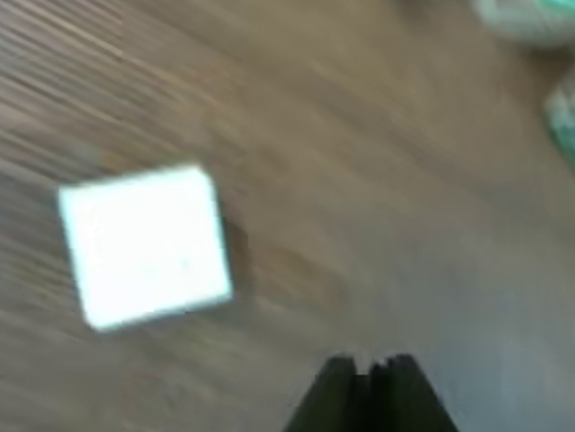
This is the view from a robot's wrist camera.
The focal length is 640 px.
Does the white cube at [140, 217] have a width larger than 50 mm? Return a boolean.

false

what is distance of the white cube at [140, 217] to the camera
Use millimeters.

Approximately 139 mm.

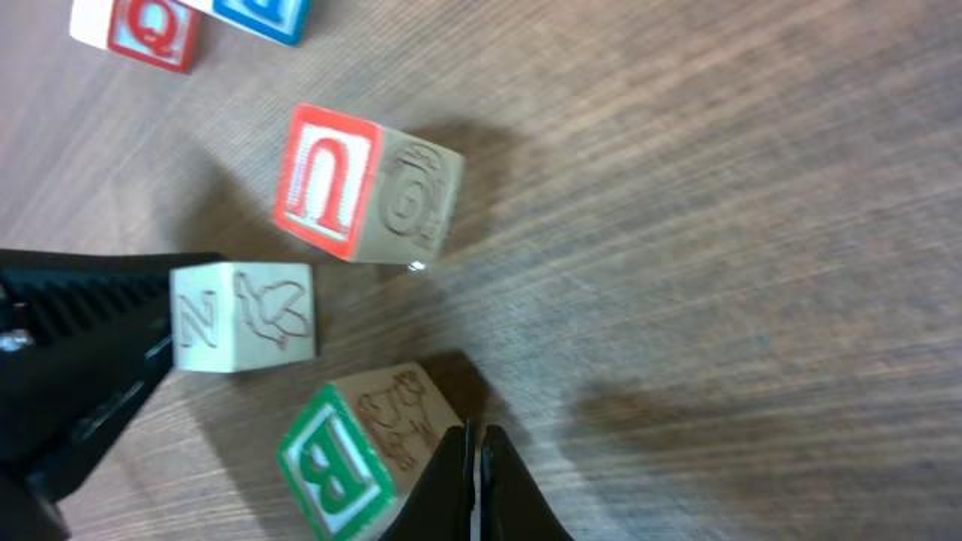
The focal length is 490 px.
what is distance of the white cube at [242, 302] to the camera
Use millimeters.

Approximately 134 mm.

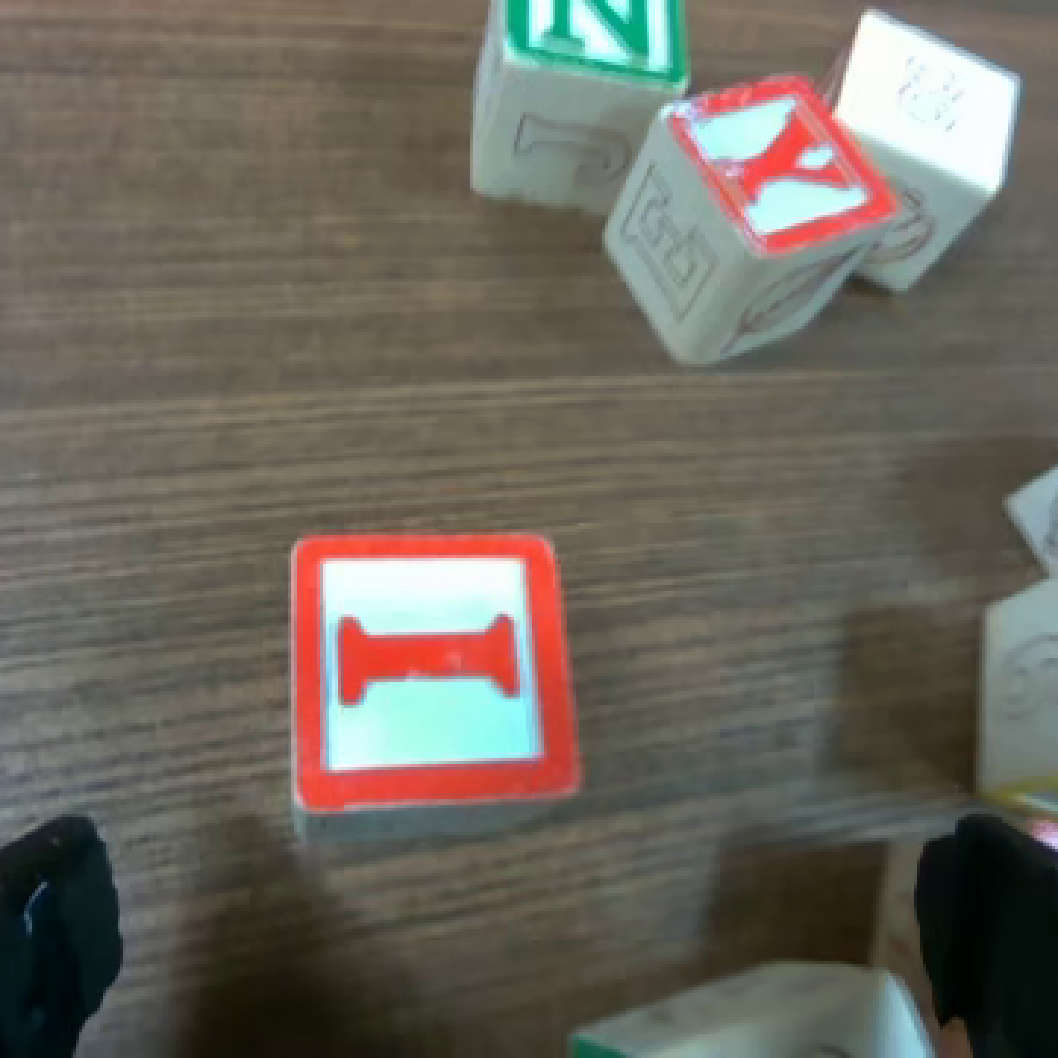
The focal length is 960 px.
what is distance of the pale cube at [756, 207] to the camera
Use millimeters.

Approximately 142 mm.

